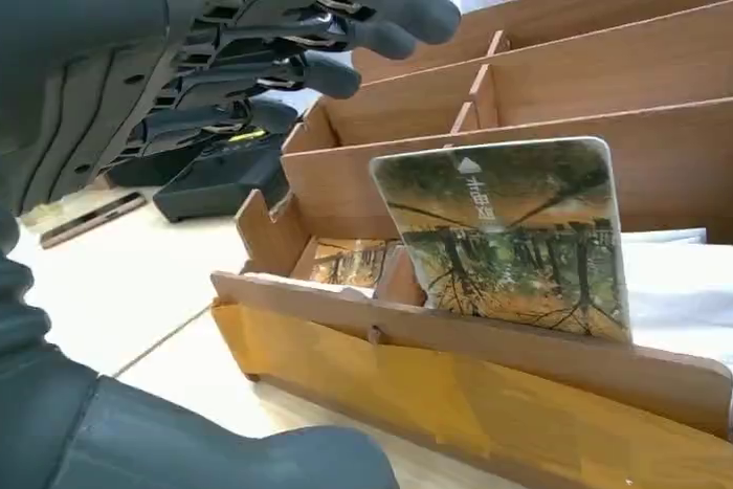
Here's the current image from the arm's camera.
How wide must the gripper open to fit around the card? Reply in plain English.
2.1 in, roughly.

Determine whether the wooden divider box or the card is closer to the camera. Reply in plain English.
The card is the nearer one.

